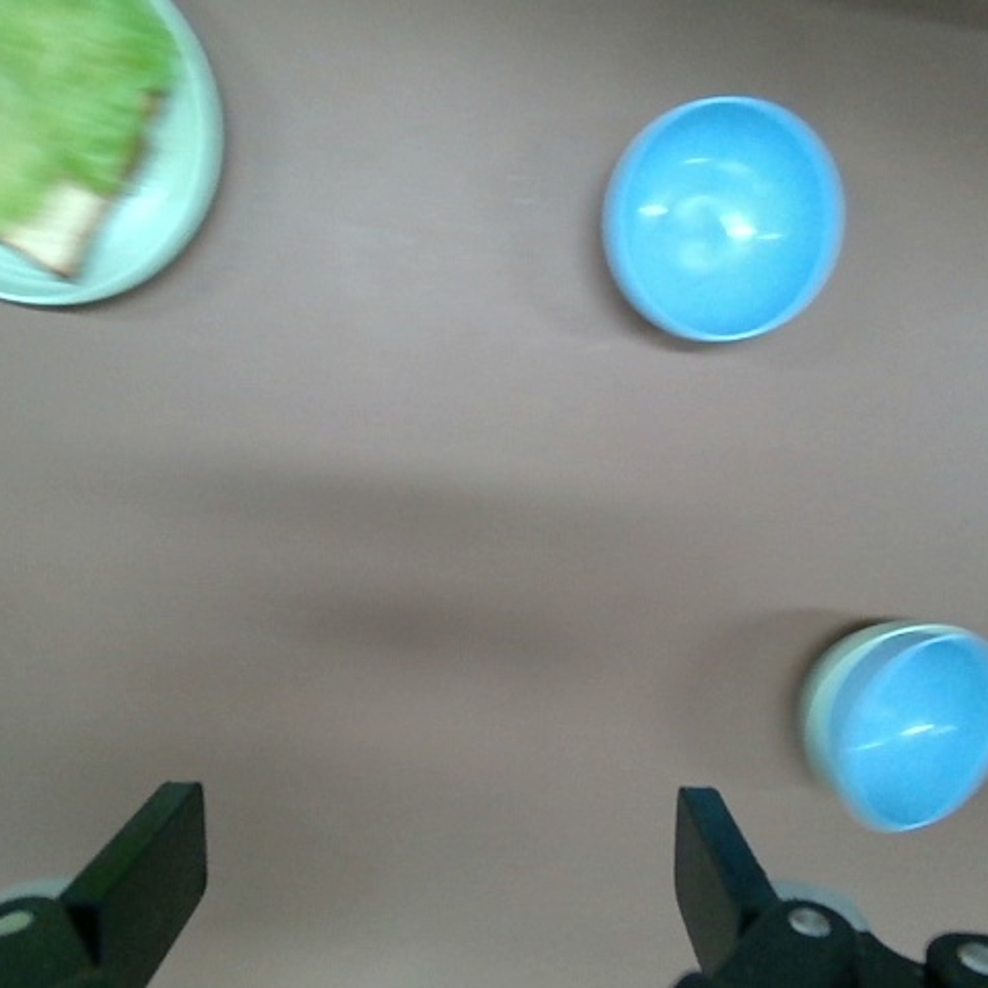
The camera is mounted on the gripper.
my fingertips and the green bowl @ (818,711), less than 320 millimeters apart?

no

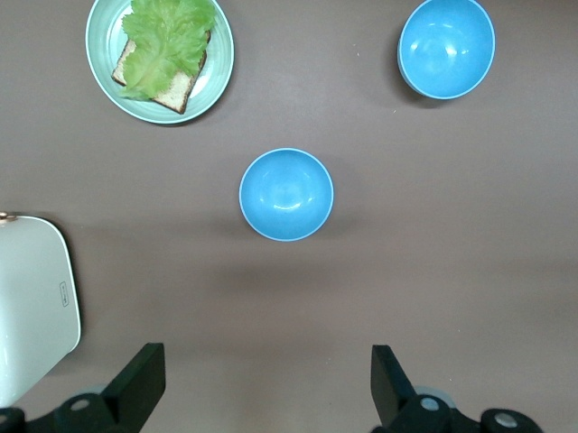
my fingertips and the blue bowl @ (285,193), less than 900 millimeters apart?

yes

